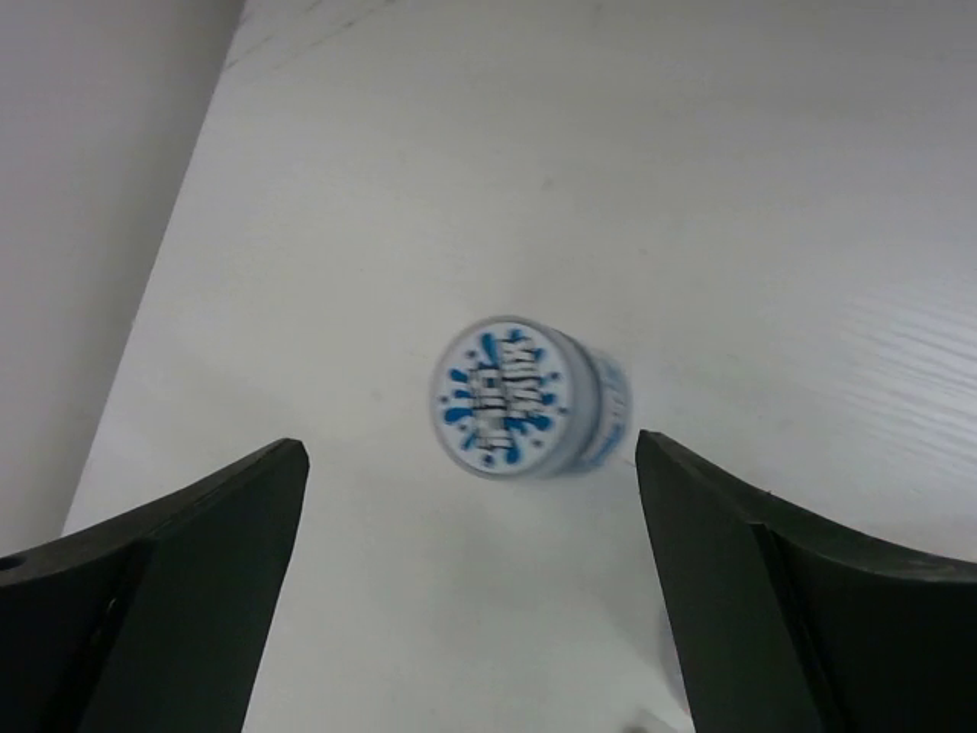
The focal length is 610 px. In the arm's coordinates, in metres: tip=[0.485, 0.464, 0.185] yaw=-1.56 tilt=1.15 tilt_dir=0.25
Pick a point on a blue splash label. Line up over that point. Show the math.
Blue splash label: at (504, 377)
Where the gripper would land: (629, 473)
Offset right in the image ≈ -0.027 m
Offset up in the image ≈ 0.034 m
Image right, in the arm's axes = (cos(yaw), sin(yaw)) = (cos(-1.56), sin(-1.56)) = (0.011, -1.000)
Image up, in the arm's axes = (-sin(yaw), cos(yaw)) = (1.000, 0.011)
Move = offset right · image right + offset up · image up = -0.027 · (0.011, -1.000) + 0.034 · (1.000, 0.011) = (0.034, 0.027) m
Goal = tip + move = (0.485, 0.464) + (0.034, 0.027) = (0.519, 0.491) m
Length of the move = √(0.034² + 0.027²) = 0.043 m
Lined up to begin with (within 0.02 m)? 0.043 ≥ 0.02, so no
